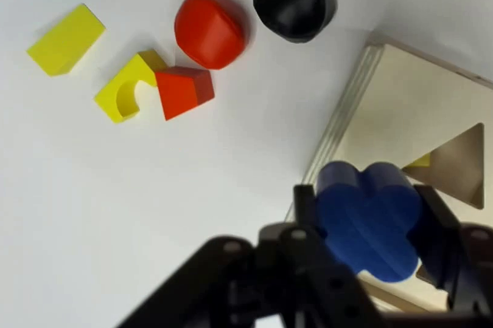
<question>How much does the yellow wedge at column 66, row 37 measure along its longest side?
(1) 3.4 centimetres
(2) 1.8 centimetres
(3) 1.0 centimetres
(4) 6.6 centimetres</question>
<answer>(4)</answer>
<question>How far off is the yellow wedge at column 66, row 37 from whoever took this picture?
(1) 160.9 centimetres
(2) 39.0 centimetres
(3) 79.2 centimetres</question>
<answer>(2)</answer>
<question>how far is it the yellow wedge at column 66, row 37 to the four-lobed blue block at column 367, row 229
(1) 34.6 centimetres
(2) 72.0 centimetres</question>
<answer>(1)</answer>
